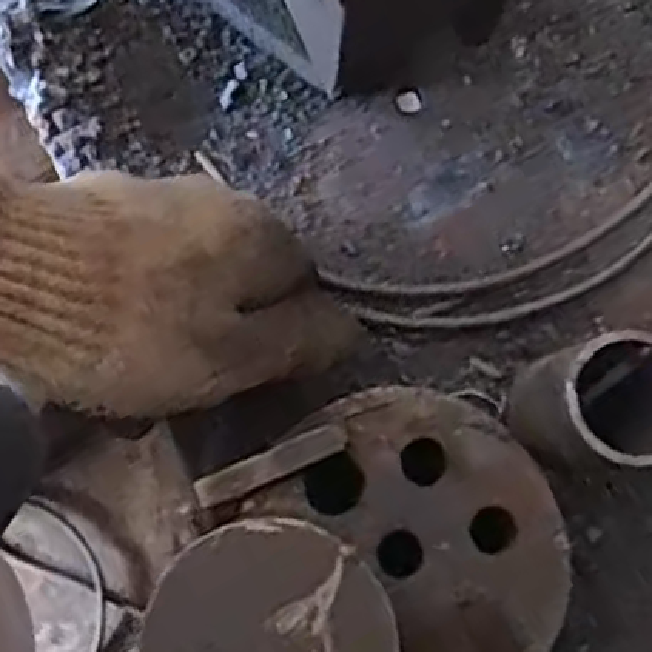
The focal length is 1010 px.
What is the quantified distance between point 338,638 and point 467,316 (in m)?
0.141

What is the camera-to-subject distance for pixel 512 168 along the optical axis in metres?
0.405

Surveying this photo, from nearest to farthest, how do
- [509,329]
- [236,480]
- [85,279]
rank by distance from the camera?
[85,279]
[236,480]
[509,329]

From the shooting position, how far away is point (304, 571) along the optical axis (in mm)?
300

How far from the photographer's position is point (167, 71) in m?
0.394

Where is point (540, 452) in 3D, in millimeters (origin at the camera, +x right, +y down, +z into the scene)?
(79, 46, 383)

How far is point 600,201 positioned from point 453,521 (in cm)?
14.6

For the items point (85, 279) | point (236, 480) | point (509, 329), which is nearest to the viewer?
point (85, 279)

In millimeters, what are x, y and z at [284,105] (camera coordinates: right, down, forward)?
(-17, -88, 400)

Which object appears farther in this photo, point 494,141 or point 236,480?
point 494,141

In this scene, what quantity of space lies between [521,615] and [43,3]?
0.285 m

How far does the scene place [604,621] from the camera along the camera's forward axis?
37.8 cm

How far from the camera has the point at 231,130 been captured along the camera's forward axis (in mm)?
397

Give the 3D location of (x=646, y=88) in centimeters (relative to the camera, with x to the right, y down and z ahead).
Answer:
(13.1, -9.7, 41.3)

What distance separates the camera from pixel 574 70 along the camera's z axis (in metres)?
0.413

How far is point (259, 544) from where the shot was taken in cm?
30.1

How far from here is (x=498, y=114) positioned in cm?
40.8

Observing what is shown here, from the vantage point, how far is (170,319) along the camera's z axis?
28.5 cm

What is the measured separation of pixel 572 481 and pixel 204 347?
16.1cm

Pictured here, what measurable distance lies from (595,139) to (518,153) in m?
0.032

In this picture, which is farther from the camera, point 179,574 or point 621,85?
point 621,85

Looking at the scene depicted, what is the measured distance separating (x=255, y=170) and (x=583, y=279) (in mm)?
135

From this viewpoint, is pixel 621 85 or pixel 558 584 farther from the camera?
pixel 621 85
